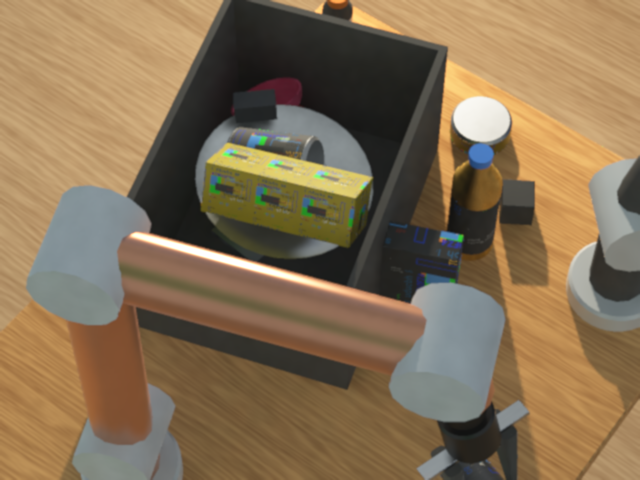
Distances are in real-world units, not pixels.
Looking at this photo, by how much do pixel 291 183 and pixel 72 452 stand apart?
0.435m

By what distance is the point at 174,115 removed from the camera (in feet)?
6.740

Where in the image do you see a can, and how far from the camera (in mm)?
(480, 124), 2277 mm

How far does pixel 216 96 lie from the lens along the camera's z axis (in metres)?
2.217

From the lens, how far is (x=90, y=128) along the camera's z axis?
348.8 cm

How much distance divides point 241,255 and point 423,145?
28.3 cm

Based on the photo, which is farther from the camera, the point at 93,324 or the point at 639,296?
the point at 639,296

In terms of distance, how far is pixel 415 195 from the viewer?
220.4 centimetres

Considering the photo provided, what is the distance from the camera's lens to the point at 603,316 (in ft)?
6.930

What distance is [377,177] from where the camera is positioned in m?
2.268

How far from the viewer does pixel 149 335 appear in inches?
84.09

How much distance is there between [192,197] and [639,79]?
1.598 metres

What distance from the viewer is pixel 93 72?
357.0cm

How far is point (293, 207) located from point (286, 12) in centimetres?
31.1

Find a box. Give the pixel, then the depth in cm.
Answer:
[286, 194], 197.2 cm

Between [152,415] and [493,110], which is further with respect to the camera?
[493,110]

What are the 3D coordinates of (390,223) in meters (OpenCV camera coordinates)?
(0.087, -0.020, 2.029)

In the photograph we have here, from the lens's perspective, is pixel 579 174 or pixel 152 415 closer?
pixel 152 415

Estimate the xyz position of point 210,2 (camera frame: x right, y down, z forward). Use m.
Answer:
(-0.244, -0.528, 3.678)
